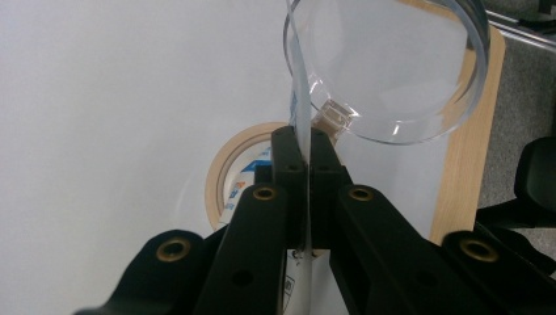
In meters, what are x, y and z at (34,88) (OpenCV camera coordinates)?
(-0.216, -0.061, 0.251)

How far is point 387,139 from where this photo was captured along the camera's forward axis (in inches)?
5.28

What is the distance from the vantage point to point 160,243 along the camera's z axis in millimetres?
63

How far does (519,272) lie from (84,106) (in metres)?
0.301

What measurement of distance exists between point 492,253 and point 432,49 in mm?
287

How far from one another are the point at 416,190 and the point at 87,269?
0.286 m

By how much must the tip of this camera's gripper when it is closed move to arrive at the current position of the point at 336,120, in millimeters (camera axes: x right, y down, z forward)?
(20, -21, 32)

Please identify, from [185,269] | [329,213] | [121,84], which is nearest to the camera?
[185,269]

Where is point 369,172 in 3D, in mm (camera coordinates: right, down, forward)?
(83, 14, 258)

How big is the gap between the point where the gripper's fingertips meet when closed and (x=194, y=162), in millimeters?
159

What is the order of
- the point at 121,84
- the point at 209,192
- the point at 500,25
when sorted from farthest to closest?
the point at 500,25, the point at 121,84, the point at 209,192

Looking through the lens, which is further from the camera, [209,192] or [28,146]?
[28,146]

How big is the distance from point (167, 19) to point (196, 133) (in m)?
0.119

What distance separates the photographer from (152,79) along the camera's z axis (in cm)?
26.0

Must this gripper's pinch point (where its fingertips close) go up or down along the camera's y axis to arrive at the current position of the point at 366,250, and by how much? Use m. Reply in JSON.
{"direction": "down", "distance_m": 0.018}

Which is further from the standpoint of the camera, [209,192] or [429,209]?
[429,209]

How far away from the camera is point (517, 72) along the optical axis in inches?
40.17

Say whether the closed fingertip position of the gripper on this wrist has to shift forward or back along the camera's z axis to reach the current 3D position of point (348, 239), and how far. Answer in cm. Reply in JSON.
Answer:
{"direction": "back", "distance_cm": 4.0}

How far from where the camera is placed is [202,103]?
25.9 centimetres

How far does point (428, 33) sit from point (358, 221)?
299mm

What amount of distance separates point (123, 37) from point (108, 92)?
0.057m

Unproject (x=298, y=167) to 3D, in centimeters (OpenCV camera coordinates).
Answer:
(0.6, 0.3, 9.1)

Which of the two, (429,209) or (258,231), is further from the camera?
(429,209)

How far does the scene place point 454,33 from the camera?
297mm

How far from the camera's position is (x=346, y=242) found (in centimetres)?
7.2

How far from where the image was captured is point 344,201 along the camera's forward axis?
7.6cm

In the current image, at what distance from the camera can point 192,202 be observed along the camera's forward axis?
0.241m
